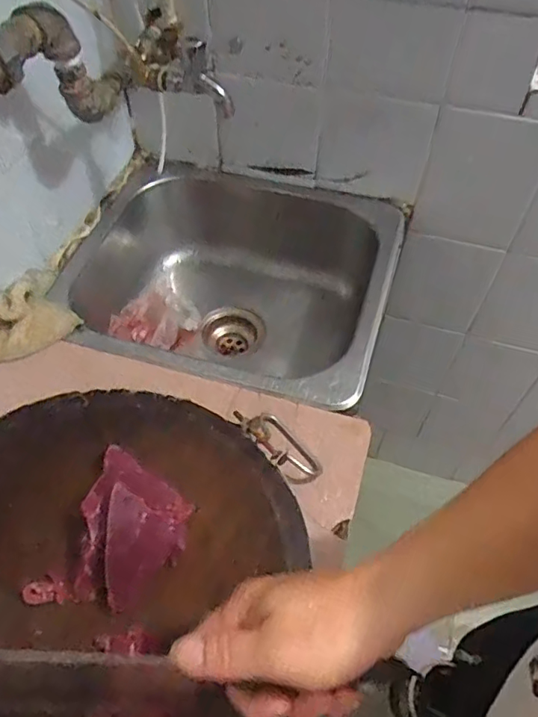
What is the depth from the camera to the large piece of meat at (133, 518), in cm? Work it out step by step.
Edge pixels: (143, 466), (80, 601)
Actual size across the view ≈ 12.1 cm
Size in the image = √((143 − 80)² + (601 − 466)²) = 149 px
Focal length ≈ 540 px
Depth = focal length × actual size ÷ size in the image = 540 × 12.1 ÷ 149 = 43.9 cm
